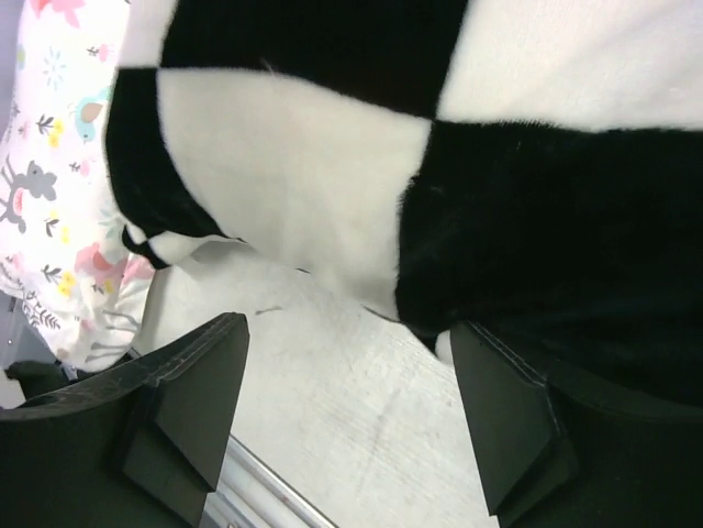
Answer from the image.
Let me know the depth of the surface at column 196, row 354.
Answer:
Close to 10.2 centimetres.
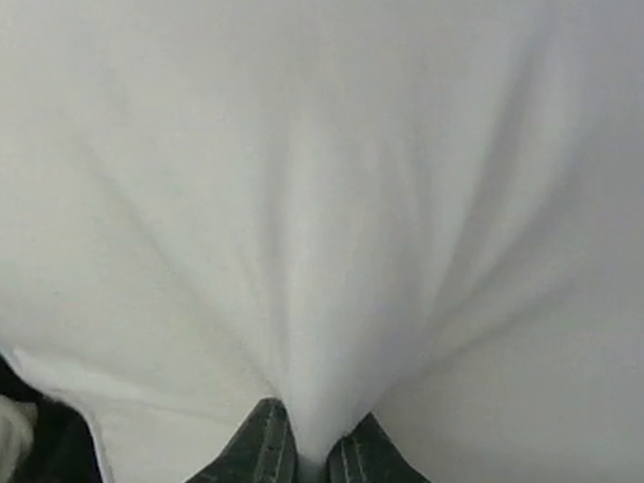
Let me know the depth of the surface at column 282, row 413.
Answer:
Close to 12.9 centimetres.
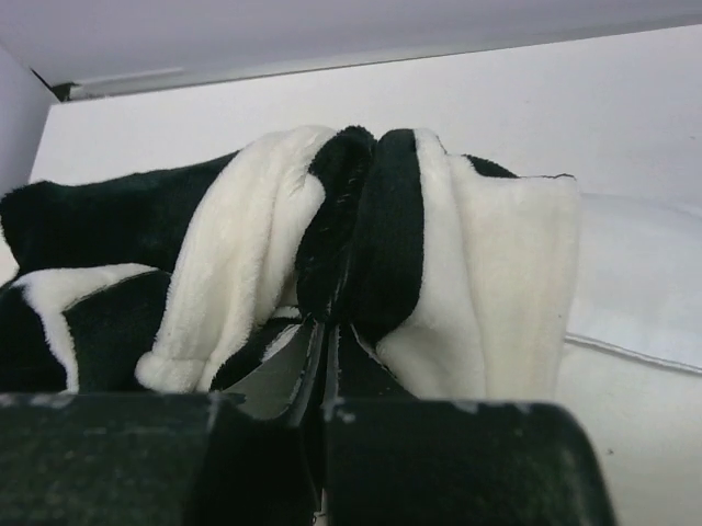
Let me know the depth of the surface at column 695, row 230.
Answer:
Close to 41.8 centimetres.
